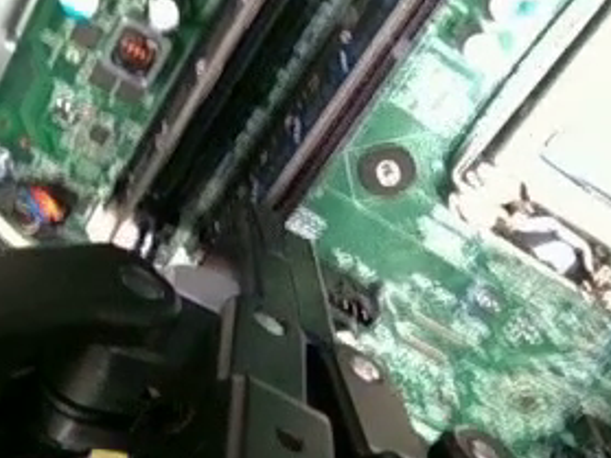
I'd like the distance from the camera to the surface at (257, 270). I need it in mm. 145 millimeters.
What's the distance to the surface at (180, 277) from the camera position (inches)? 5.4 inches.
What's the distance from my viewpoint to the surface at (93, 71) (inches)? 7.1 inches.
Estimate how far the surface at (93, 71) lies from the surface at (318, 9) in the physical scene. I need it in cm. 4.7 centimeters.
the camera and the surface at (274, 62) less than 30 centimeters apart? Yep.
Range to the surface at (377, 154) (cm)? 19.0 centimeters.
